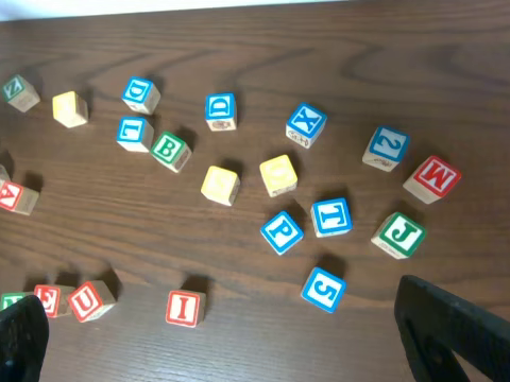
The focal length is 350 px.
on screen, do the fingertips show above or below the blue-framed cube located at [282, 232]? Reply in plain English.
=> The fingertips appear below the blue-framed cube located at [282, 232] in the picture.
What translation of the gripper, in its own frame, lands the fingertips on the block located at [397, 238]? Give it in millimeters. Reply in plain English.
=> Measured from the fingertips in the gripper frame, the block located at [397, 238] lies 166 millimetres to the right, 94 millimetres down and 188 millimetres forward.
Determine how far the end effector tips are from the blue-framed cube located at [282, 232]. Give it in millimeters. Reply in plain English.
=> About 240 millimetres from the blue-framed cube located at [282, 232].
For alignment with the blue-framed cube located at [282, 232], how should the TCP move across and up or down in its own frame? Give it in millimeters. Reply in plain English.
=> The alignment correction needed for the blue-framed cube located at [282, 232] in the gripper frame is 67 millimetres to the right and 101 millimetres down.
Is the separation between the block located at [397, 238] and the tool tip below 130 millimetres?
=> No
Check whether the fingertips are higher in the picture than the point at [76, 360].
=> Yes.
